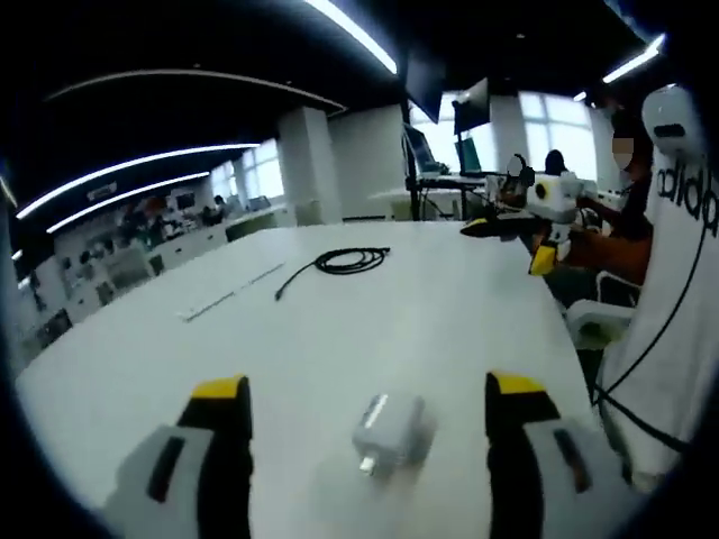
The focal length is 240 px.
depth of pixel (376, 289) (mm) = 298
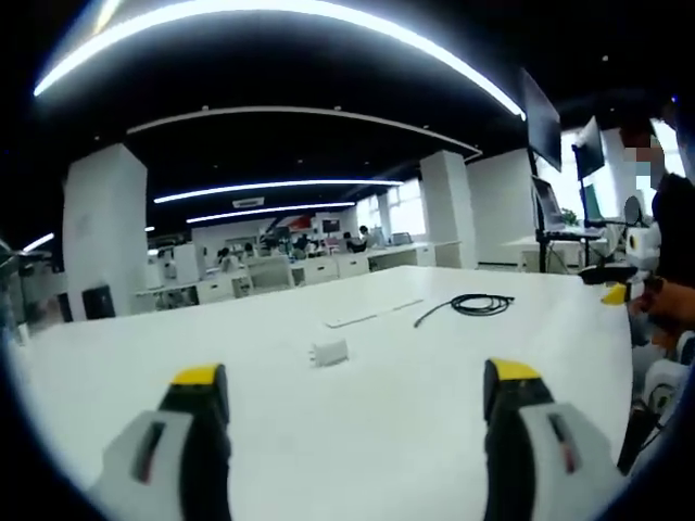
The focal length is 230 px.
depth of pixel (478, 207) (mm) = 5017
